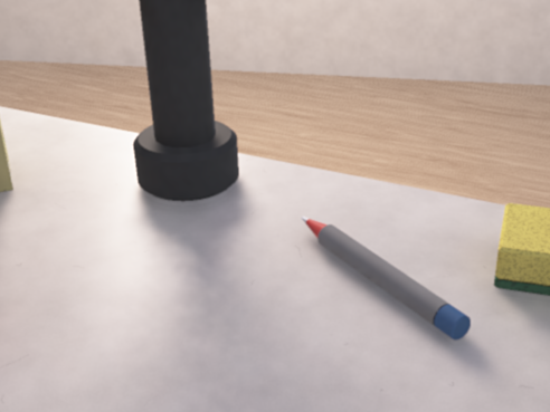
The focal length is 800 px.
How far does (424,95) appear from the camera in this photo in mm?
2523

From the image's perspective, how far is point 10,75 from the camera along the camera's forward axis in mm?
2759

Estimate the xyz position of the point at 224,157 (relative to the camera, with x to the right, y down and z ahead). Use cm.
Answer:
(-3.4, -3.2, 54.8)

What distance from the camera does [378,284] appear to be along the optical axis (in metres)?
0.45

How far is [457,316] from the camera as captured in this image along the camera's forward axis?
405 mm

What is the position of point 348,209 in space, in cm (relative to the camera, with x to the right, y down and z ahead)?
(4.9, 0.2, 53.7)

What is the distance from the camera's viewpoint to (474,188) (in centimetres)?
196.2

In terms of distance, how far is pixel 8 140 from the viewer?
651 millimetres

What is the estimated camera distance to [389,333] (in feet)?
1.37

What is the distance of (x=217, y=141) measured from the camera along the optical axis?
0.55m

